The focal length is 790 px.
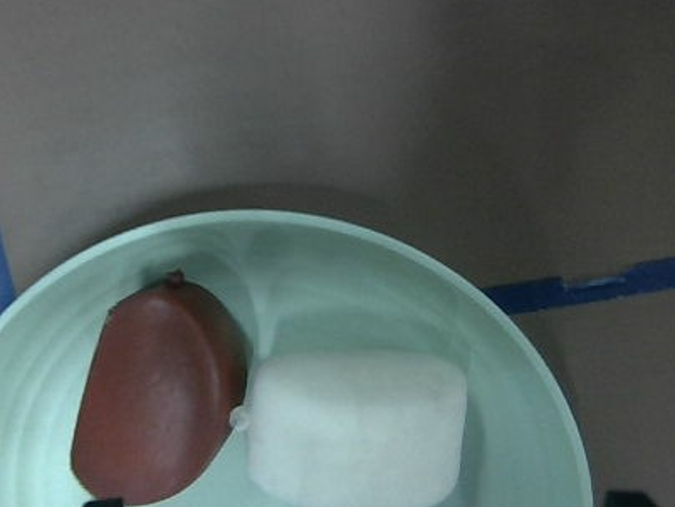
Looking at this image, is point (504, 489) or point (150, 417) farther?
point (504, 489)

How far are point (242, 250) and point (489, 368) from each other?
0.274ft

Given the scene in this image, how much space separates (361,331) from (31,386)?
106 millimetres

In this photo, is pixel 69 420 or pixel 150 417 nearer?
pixel 150 417

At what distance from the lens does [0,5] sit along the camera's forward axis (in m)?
0.231

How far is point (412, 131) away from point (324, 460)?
102mm

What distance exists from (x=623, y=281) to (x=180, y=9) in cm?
16.2

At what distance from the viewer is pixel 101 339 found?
0.743 ft

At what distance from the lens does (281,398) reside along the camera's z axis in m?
0.232

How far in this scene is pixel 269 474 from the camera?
235 millimetres

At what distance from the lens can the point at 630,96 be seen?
0.786 ft

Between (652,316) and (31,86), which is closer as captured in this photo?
(31,86)

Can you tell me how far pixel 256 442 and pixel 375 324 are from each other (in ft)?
0.169

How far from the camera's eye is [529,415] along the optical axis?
0.241 m

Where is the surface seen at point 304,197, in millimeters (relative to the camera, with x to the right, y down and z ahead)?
(-10, -18, 248)

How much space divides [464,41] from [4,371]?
0.172m

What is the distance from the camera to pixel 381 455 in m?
0.231

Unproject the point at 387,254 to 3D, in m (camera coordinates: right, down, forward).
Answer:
(0.014, 0.000, 0.230)

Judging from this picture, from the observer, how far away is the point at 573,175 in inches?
9.67

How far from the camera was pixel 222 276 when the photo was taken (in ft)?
0.808

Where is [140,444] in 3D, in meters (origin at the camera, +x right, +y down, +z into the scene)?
(-0.057, 0.055, 0.225)
